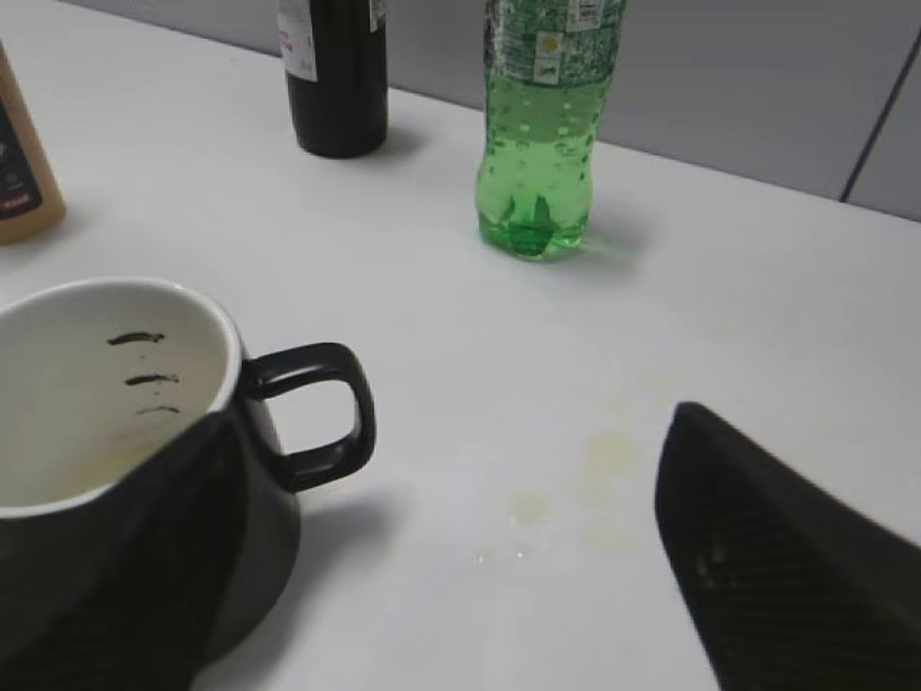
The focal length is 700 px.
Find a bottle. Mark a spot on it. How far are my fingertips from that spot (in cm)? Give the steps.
Where the fingertips would meet: at (456, 467), depth: about 12.1 cm
Bottle: at (334, 39), depth: about 37.4 cm
Forward = object depth - fingertip depth = 37.4 - 12.1 = 25.3 cm
Right of the fingertips: about -6.7 cm
Down from the fingertips: about -17.3 cm
Distance = sqrt(forward^2 + right^2 + down^2) = sqrt(25.3^2 + (-6.7)^2 + (-17.3)^2) = 31.4 cm
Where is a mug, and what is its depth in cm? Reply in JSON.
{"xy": [112, 363], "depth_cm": 21.2}
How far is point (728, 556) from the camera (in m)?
0.097
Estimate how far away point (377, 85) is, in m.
0.404
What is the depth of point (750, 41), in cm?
38.1
